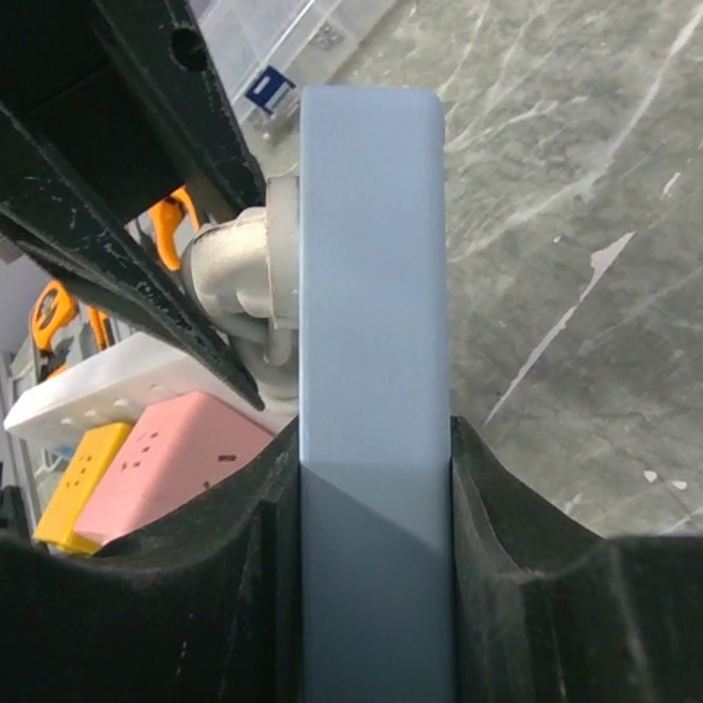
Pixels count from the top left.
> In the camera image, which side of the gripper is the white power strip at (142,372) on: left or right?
left
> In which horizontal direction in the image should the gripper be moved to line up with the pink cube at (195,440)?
left
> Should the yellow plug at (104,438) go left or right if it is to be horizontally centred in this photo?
right
